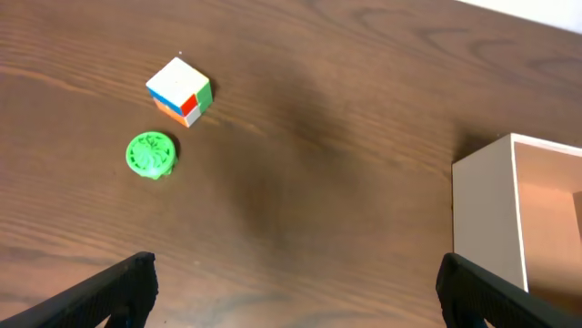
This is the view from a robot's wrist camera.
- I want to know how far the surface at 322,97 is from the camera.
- 16.4 inches.
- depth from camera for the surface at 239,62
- 16.4 inches.
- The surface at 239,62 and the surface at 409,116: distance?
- 10.0 inches.
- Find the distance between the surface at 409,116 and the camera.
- 16.7 inches.
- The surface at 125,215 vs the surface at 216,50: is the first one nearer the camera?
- Yes.
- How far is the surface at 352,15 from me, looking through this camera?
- 18.8 inches.
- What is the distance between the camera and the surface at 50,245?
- 12.1 inches.
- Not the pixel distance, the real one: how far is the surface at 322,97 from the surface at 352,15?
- 6.7 inches.
